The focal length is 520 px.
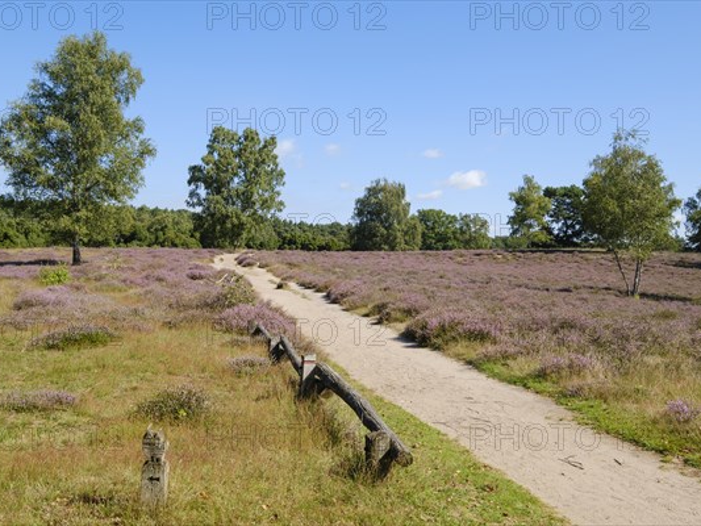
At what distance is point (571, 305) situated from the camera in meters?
23.3

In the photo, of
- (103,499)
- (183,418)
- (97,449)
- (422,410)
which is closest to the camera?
(103,499)

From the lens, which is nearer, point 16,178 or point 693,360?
point 693,360

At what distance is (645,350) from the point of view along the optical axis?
1439cm

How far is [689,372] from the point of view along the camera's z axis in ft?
40.4

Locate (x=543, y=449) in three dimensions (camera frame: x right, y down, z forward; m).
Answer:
(3.19, 3.08, 8.65)

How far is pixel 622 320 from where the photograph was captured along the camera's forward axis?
62.0 feet

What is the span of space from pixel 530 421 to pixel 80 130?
3655 centimetres

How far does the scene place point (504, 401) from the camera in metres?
11.3

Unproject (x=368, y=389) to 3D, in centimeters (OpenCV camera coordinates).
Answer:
(42, 295, 1203)

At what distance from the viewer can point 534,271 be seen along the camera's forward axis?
154 feet

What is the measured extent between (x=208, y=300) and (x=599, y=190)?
26.7 m

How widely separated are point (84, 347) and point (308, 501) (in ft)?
33.1

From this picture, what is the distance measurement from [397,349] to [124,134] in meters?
31.6

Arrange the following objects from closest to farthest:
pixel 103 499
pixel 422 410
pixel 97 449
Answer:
pixel 103 499, pixel 97 449, pixel 422 410

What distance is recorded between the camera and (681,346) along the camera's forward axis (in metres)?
15.0

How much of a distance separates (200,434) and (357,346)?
9.10 metres

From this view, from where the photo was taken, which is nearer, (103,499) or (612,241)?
(103,499)

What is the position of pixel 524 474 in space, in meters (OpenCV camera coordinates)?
(2.52, 3.07, 7.60)

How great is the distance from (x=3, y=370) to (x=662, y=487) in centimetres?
1277

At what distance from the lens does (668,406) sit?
9.74 m

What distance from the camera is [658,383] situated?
37.7ft
